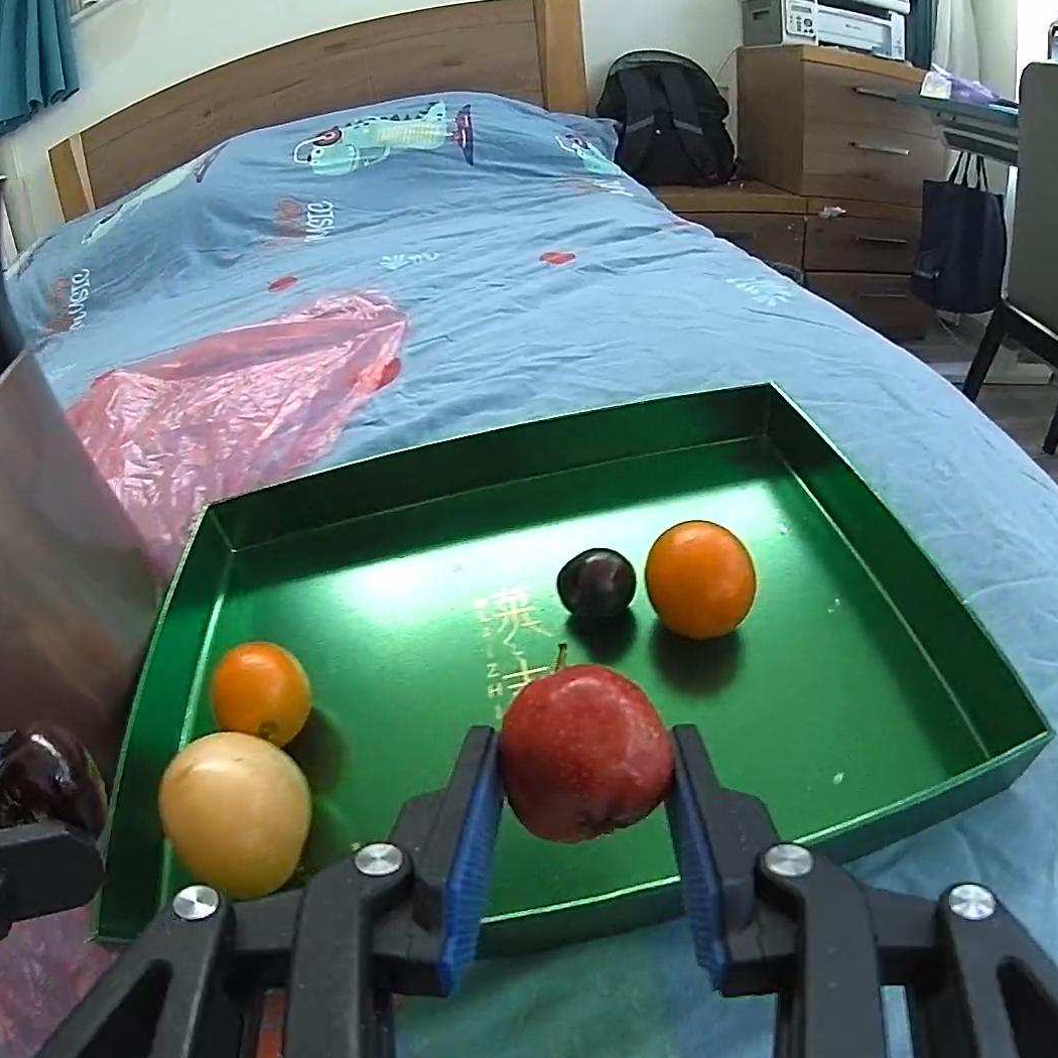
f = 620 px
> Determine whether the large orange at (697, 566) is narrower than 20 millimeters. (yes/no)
No.
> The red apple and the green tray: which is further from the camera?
The green tray.
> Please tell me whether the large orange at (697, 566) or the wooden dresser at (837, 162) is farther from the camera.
The wooden dresser.
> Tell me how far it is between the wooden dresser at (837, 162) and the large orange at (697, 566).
1551 millimeters.
